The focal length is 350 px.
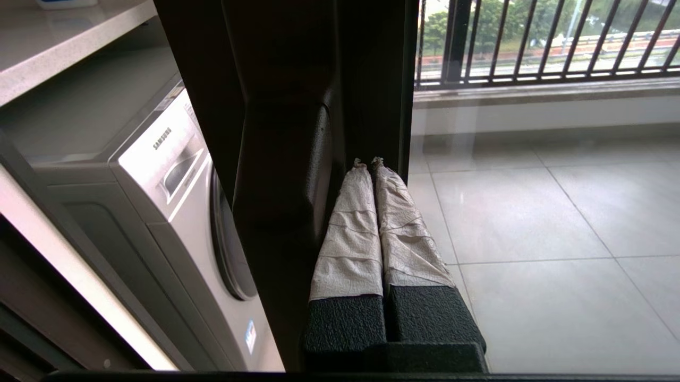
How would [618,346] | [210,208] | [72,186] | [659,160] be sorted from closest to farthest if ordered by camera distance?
1. [72,186]
2. [210,208]
3. [618,346]
4. [659,160]

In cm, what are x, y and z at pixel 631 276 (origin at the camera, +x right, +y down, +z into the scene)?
(112.5, 31.2, 132.5)

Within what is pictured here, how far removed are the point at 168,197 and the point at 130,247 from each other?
0.122m

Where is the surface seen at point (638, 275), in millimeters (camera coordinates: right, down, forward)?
(1153, 310, 1327)

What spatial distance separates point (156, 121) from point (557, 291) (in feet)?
4.730

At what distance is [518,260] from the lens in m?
1.427

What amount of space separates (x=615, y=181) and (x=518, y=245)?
0.670 metres

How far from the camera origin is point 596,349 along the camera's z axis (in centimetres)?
114.7

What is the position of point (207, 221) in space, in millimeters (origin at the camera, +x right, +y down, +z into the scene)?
(-281, 54, 725)

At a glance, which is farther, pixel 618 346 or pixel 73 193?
pixel 618 346

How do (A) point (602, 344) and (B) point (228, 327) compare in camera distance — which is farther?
(A) point (602, 344)

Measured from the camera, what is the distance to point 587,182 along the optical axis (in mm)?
1668

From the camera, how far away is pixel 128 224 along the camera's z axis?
57.5cm

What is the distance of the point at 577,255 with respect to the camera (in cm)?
140.8

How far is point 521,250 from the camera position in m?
1.455

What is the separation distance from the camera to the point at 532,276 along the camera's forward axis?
1.369 meters

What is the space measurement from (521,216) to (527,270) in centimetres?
28.7

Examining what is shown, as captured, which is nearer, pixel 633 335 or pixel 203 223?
pixel 203 223

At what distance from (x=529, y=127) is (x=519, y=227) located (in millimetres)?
749

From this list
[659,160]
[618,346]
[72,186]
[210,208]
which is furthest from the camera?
[659,160]

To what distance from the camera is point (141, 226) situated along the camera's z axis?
1.897ft

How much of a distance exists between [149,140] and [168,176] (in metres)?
0.068

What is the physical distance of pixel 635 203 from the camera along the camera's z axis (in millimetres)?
1566
